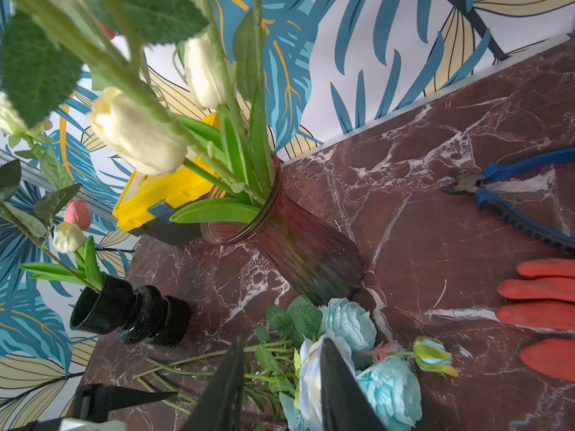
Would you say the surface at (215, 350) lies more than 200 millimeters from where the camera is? yes
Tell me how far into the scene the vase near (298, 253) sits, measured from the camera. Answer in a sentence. The vase near (298, 253) sits about 260 millimeters away.
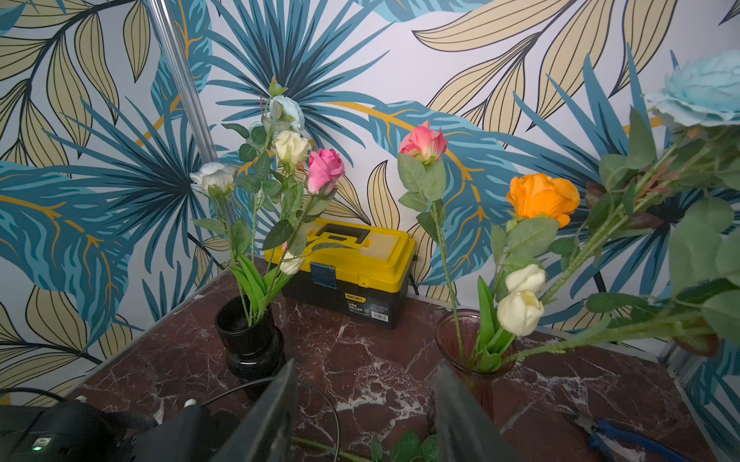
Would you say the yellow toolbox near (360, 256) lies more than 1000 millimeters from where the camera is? no
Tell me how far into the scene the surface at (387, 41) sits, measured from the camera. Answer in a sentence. The surface at (387, 41) sits about 520 millimeters away.
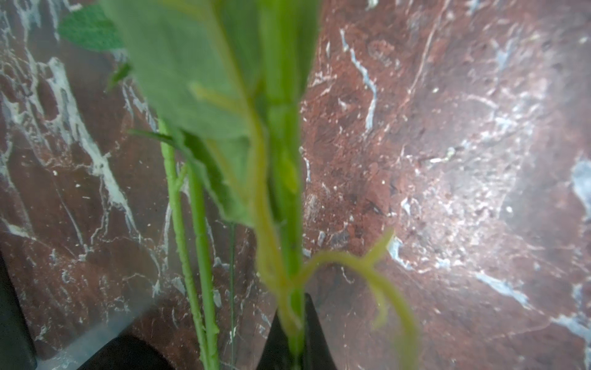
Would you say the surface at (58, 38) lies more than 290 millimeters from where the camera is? no
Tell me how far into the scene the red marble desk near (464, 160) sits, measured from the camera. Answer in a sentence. The red marble desk near (464, 160) sits about 78 millimeters away.
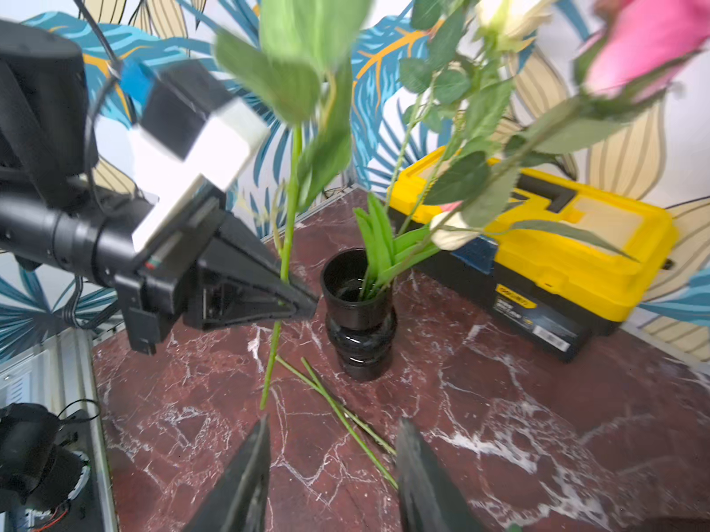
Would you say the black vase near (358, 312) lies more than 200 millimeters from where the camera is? yes
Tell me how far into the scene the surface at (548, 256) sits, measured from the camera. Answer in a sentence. The surface at (548, 256) sits about 393 millimeters away.
